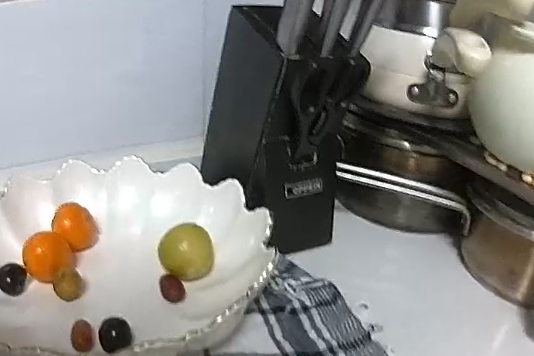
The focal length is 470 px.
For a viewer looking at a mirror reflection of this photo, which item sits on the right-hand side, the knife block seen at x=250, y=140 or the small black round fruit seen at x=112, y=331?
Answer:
The small black round fruit.
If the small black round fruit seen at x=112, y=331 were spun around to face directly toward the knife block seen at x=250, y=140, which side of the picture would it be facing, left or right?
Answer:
Right.
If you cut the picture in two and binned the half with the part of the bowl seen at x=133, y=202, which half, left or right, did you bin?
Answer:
Left.
